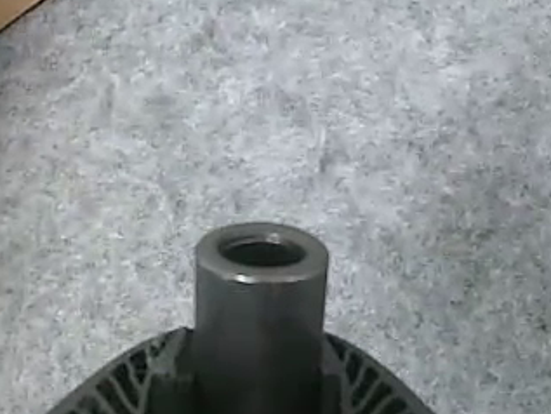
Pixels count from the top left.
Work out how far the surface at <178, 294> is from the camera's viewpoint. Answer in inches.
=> about 9.8 inches
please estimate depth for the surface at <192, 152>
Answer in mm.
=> about 267 millimetres
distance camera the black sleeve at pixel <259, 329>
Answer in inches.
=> about 4.6 inches
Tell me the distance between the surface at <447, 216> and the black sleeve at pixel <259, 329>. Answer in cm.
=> about 12.9 centimetres
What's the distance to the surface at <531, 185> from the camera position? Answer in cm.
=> about 23.0 centimetres
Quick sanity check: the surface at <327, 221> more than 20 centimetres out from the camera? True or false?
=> true
